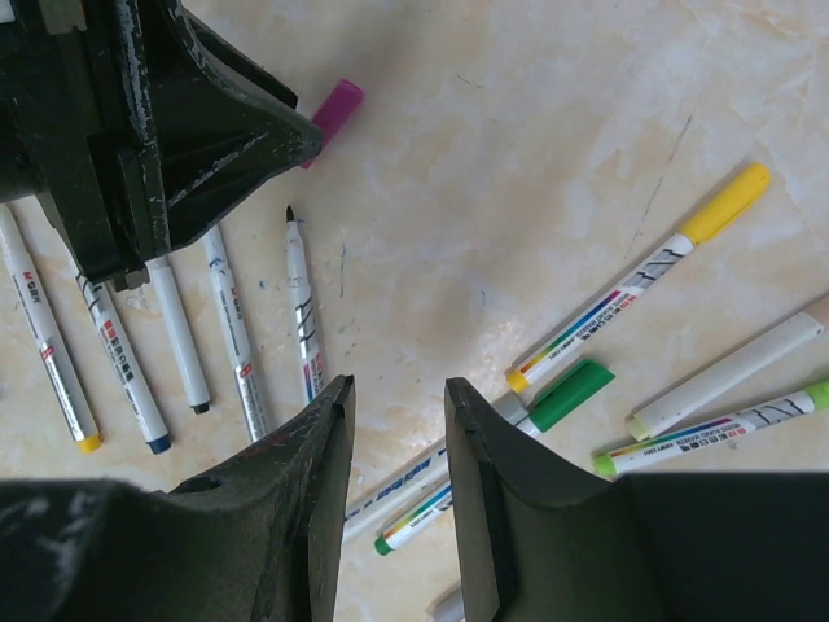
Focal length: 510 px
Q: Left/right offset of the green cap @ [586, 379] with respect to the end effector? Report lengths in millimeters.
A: 82 mm right
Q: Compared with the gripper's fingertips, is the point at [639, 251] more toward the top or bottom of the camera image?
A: top
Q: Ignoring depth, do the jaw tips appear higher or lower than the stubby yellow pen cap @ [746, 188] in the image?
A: lower
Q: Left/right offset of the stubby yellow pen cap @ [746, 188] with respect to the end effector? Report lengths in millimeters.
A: 145 mm right
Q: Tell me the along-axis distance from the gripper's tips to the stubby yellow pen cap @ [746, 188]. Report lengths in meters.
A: 0.097 m
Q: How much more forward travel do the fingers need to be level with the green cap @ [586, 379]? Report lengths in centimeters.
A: 4.5 cm
